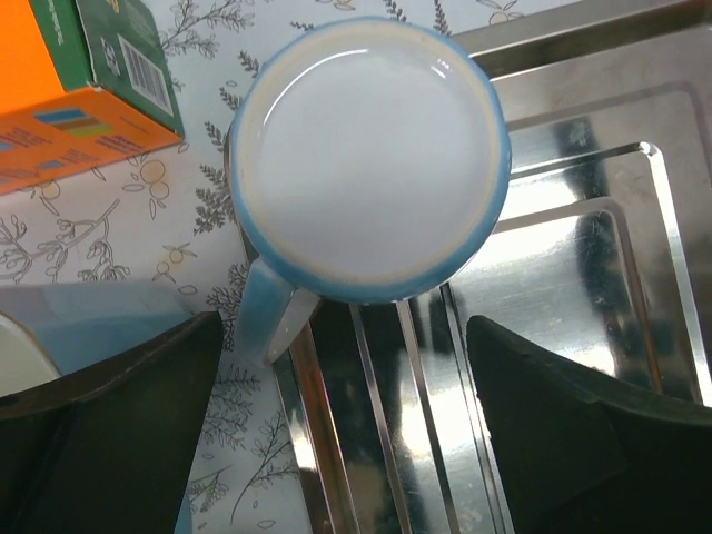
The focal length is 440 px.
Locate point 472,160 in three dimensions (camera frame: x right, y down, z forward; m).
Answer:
(0.033, -0.029, 0.114)

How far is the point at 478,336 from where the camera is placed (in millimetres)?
136

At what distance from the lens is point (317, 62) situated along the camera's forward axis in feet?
0.38

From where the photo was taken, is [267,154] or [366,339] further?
[366,339]

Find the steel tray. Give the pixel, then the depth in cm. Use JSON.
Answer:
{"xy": [579, 277], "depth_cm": 20.2}

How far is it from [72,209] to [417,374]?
19.0 cm

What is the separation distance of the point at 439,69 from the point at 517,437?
95 millimetres

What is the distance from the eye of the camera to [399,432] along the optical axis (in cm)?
21.0

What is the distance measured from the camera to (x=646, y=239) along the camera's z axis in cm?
19.9

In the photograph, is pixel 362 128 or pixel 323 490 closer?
pixel 362 128

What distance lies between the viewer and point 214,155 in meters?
0.21

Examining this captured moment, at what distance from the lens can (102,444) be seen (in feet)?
0.26

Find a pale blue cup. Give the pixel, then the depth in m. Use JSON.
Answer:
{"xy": [373, 161], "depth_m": 0.116}

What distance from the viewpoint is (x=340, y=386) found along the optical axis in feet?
0.69

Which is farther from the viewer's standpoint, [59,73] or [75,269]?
[75,269]

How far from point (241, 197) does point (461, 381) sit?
0.460 feet

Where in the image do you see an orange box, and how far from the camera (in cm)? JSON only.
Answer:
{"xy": [67, 100], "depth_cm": 14.6}

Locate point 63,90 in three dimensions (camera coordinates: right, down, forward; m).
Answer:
(-0.093, -0.059, 0.142)

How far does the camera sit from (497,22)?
20.0 centimetres

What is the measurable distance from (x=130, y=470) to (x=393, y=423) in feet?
0.47
